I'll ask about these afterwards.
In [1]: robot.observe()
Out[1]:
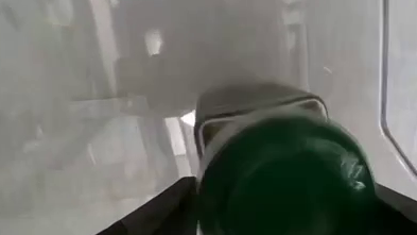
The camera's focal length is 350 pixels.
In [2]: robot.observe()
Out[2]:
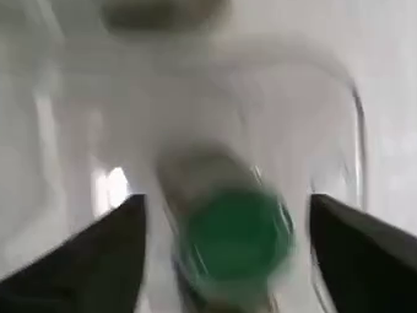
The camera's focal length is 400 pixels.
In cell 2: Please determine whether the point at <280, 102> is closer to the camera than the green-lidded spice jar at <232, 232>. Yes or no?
no
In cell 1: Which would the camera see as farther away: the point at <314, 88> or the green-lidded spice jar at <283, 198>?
the point at <314, 88>
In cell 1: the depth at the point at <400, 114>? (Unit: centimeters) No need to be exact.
19 centimeters
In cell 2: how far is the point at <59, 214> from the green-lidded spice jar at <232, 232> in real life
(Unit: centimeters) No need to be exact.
14 centimeters
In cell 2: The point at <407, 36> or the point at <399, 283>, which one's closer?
the point at <399, 283>
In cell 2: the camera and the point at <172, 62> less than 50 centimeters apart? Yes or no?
yes
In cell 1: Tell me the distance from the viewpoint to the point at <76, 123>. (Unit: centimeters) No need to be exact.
19 centimeters
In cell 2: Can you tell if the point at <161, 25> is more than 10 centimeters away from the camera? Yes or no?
yes
